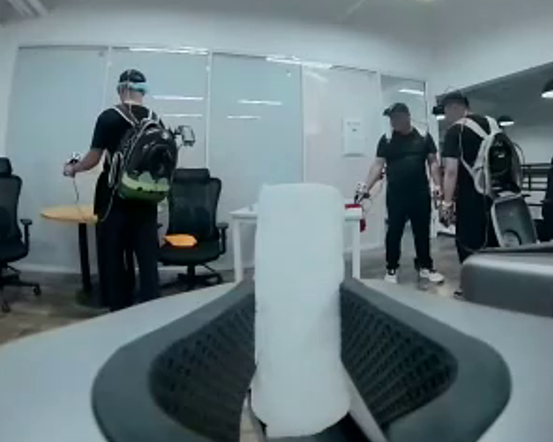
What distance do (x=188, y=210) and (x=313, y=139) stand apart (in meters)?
1.65

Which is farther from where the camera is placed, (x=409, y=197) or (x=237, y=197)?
(x=237, y=197)

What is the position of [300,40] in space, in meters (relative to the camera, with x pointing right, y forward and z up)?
(0.278, 2.961, 2.177)

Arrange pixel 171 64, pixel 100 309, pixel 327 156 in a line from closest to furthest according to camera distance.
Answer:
pixel 100 309 < pixel 171 64 < pixel 327 156

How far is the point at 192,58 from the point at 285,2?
55.48 inches

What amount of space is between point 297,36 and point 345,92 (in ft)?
3.09

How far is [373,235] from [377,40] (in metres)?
2.69

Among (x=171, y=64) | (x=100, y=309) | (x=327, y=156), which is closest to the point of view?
(x=100, y=309)

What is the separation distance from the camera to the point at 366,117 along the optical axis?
3358 mm

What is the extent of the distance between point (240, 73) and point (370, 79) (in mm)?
1741

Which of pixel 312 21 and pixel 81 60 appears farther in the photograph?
pixel 312 21

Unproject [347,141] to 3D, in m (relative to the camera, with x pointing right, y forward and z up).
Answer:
(0.882, 3.332, 0.965)

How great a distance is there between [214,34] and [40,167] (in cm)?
237.7

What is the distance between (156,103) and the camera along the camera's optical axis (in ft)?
8.81

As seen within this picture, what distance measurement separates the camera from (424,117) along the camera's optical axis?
3644 mm

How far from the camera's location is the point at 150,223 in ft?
5.93

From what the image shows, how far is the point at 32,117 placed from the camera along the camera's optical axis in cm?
235.8

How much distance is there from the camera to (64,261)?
2.70 metres

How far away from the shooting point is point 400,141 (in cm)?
229.1

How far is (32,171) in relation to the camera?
8.074 feet

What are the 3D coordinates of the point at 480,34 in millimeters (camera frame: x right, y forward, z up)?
(2659, 2584, 2265)

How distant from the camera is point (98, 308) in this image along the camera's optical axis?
2.15 m
